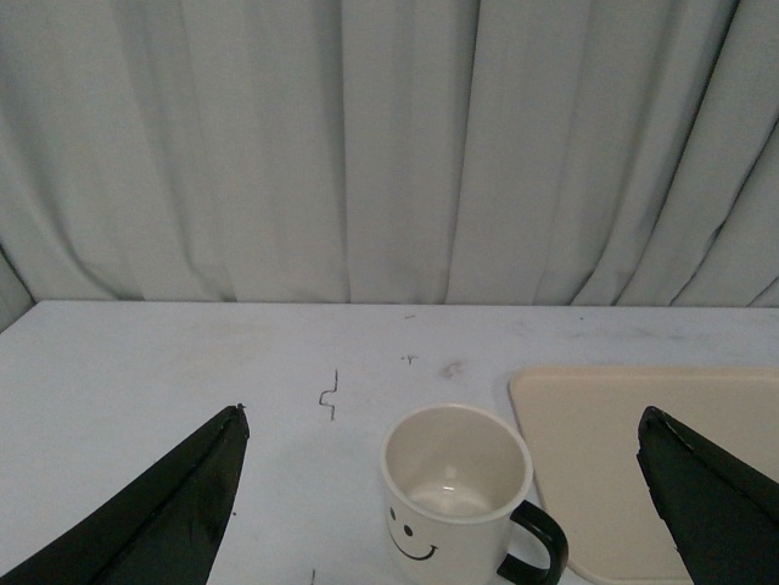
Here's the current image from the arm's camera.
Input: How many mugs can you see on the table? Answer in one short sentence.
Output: There is one mug on the table.
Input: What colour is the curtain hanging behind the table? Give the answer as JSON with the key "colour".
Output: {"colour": "grey"}
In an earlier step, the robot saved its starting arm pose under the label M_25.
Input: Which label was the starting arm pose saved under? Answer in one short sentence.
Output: The starting arm pose was saved under the label M_25.
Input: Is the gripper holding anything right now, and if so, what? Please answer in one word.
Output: Nothing
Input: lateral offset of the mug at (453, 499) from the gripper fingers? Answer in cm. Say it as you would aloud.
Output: right: four centimetres
